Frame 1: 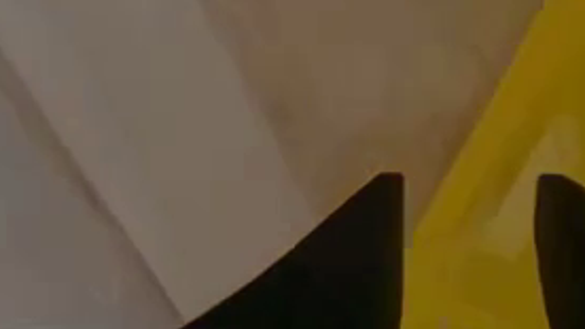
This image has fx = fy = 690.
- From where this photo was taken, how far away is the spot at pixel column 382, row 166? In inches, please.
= 7.5
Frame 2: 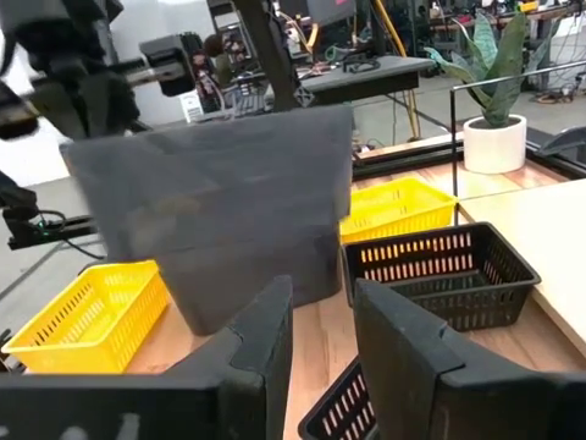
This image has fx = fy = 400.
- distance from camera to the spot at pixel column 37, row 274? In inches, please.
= 101.3
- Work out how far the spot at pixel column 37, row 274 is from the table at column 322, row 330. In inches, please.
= 109.5
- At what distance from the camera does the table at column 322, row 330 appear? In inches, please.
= 15.5
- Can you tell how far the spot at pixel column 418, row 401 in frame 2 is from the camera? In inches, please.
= 2.6
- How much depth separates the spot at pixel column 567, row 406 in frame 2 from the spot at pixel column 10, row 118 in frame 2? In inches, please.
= 11.6
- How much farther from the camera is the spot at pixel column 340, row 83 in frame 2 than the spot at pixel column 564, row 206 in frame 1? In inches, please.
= 38.5
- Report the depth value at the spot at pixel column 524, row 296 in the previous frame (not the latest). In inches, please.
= 8.2
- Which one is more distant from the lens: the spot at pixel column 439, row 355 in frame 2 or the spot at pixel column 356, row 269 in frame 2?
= spot at pixel column 356, row 269 in frame 2
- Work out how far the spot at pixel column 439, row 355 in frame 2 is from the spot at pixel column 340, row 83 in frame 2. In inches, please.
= 42.5
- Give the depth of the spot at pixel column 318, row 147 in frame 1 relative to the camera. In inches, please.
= 7.5
